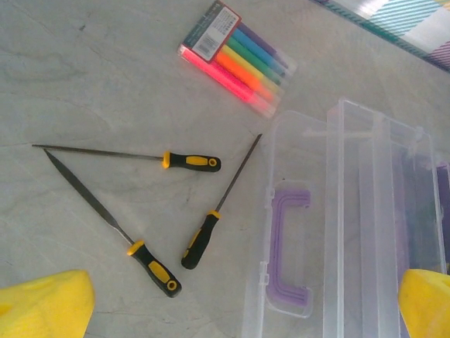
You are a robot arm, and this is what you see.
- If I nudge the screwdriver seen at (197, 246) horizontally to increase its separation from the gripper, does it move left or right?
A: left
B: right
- A
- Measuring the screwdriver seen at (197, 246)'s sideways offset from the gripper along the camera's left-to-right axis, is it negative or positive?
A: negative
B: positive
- A
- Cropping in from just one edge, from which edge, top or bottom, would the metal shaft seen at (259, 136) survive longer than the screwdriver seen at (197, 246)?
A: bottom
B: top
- A
